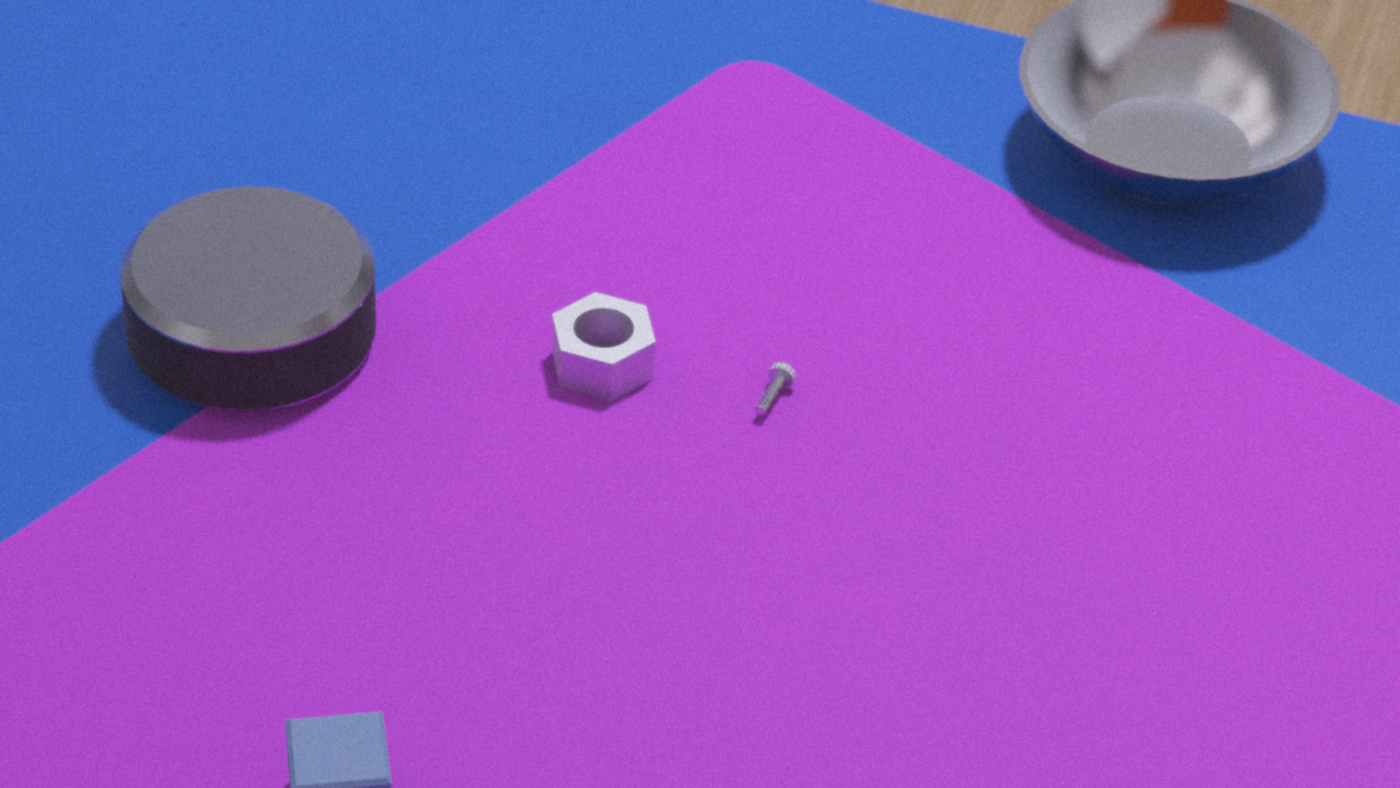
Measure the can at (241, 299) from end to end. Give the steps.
Real span ≈ 8.4 cm
Opposite edges: (123, 310), (375, 287)
Span in the image = √((375 - 123)² + (310 - 287)²) = 253 px
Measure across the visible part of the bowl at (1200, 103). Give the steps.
Real span ≈ 11.4 cm
Opposite edges: (1028, 103), (1339, 103)
Span in the image = 1339 - 1028 = 311 px
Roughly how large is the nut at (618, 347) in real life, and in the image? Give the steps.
Real span ≈ 3.4 cm
Opposite edges: (552, 347), (654, 347)
Span in the image = 654 - 552 = 102 px
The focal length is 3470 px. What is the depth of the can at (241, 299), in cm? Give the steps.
Depth = focal length × real span / span in the image = 3470 × 8.4 / 253 = 115.2 cm
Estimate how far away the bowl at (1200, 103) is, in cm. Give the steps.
Depth = focal length × real span / span in the image = 3470 × 11.4 / 311 = 127.2 cm
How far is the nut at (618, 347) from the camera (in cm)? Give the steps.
Depth = focal length × real span / span in the image = 3470 × 3.4 / 102 = 115.7 cm
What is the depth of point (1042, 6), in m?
2.622
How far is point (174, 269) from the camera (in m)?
1.158
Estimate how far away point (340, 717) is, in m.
1.020
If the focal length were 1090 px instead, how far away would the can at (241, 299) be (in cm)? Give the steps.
Depth = focal length × real span / span in the image = 1090 × 8.4 / 253 = 36.2 cm
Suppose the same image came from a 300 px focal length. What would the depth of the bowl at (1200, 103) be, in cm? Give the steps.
Depth = focal length × real span / span in the image = 300 × 11.4 / 311 = 11.0 cm
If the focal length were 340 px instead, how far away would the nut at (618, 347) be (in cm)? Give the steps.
Depth = focal length × real span / span in the image = 340 × 3.4 / 102 = 11.3 cm
